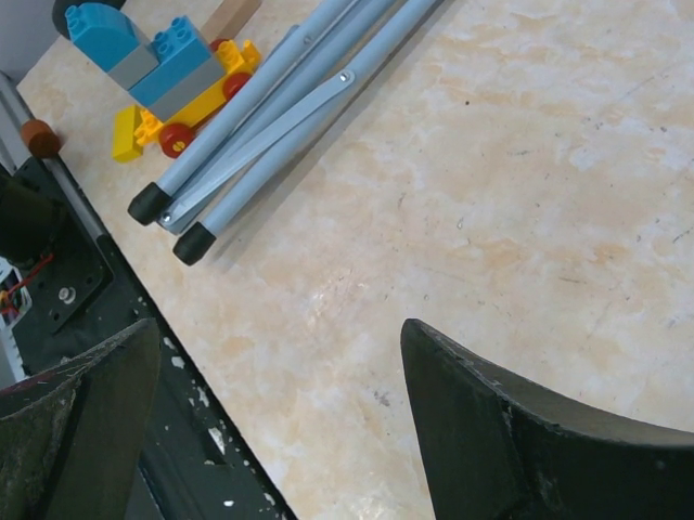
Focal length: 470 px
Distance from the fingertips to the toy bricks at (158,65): 0.255 m.
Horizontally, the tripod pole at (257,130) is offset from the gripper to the left.
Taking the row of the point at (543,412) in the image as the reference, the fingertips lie above it.
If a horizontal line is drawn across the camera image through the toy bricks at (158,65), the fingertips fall below it.
